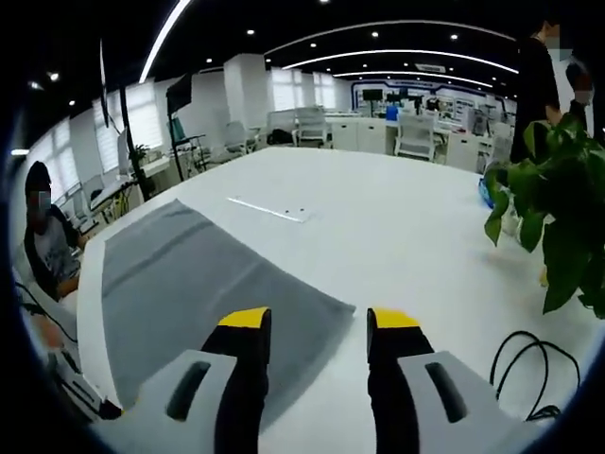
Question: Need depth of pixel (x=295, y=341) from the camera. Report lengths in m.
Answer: 0.199 m

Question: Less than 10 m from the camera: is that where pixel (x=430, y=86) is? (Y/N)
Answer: Y

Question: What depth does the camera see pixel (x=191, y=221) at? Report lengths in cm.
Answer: 47.0 cm

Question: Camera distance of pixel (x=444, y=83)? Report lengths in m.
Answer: 3.969 m

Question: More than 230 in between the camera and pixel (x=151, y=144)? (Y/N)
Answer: N

